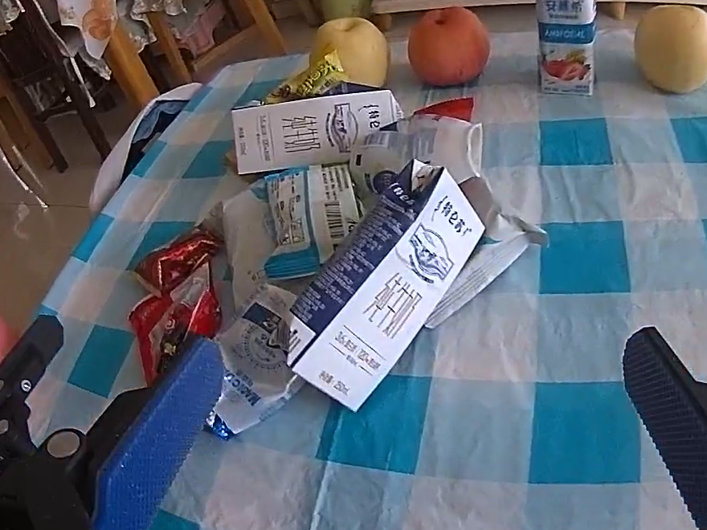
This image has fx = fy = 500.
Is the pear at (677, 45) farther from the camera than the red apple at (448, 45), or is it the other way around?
The red apple

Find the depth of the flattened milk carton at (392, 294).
Approx. 10 inches

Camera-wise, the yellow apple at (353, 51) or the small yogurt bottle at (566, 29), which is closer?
The small yogurt bottle

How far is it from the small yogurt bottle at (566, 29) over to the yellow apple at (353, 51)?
Approx. 7 inches

